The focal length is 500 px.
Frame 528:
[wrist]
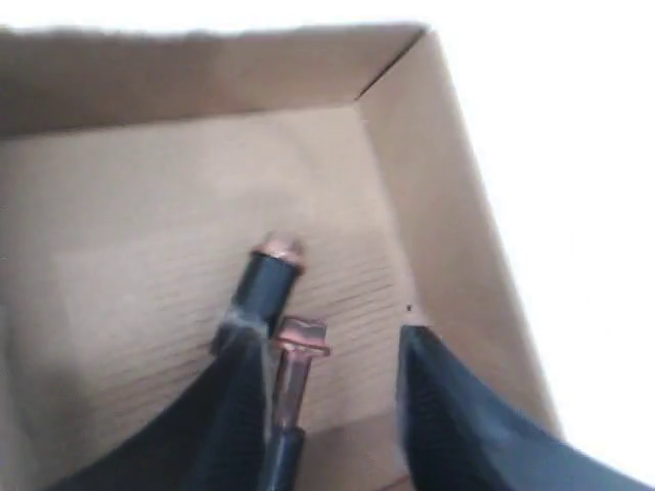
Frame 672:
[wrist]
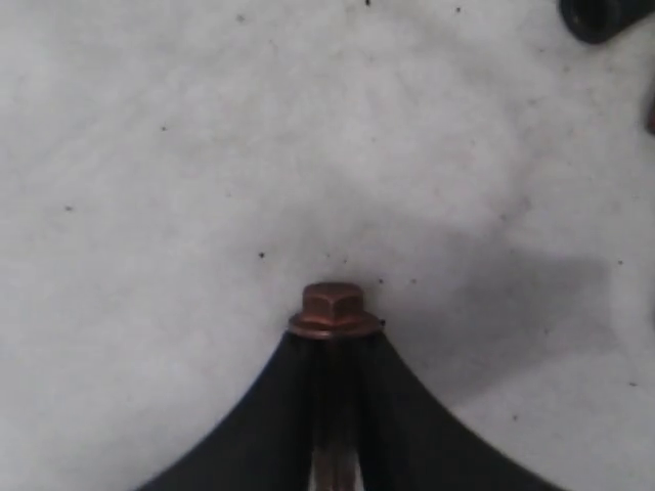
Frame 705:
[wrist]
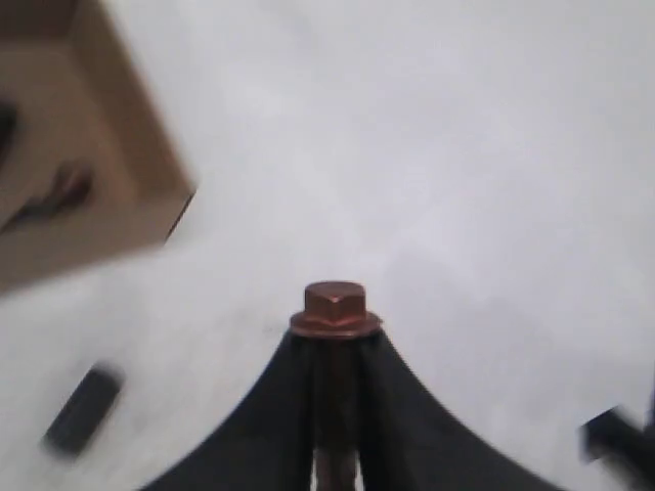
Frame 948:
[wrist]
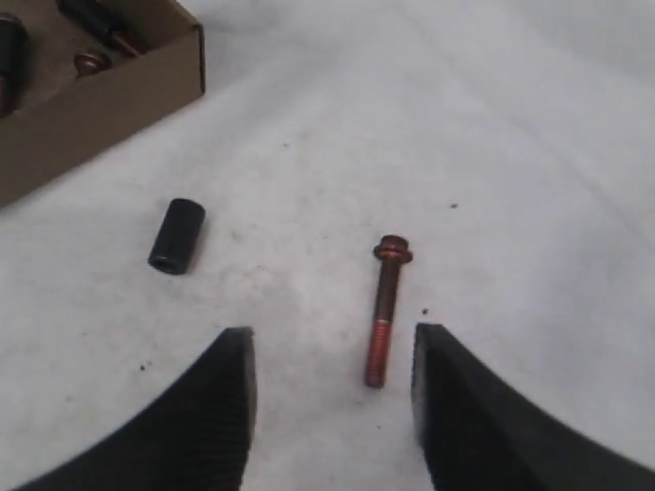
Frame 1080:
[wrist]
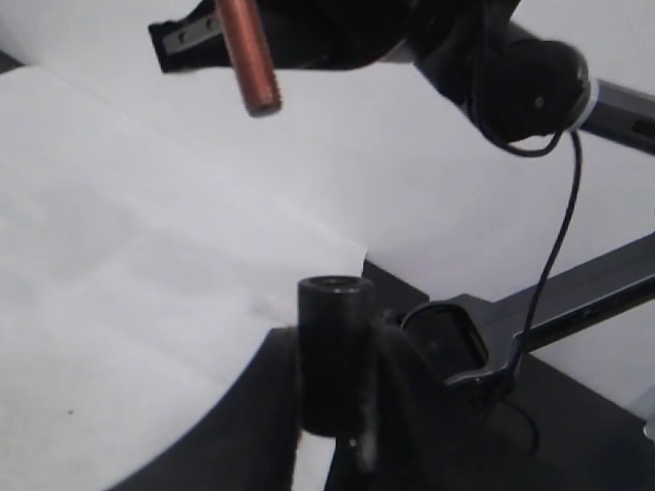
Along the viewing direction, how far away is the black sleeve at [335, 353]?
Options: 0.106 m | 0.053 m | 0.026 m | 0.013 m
0.106 m
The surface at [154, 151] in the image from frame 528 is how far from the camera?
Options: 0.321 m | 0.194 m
0.194 m
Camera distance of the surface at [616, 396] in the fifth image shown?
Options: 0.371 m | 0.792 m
0.792 m
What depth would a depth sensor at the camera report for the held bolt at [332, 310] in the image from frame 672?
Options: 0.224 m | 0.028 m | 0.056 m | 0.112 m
0.112 m
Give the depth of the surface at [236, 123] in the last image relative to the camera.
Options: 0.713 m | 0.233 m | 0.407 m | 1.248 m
0.713 m
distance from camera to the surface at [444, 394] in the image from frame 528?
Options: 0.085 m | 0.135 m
0.085 m
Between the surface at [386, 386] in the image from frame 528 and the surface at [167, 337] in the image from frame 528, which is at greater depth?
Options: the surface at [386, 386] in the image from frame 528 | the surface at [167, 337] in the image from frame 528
the surface at [386, 386] in the image from frame 528
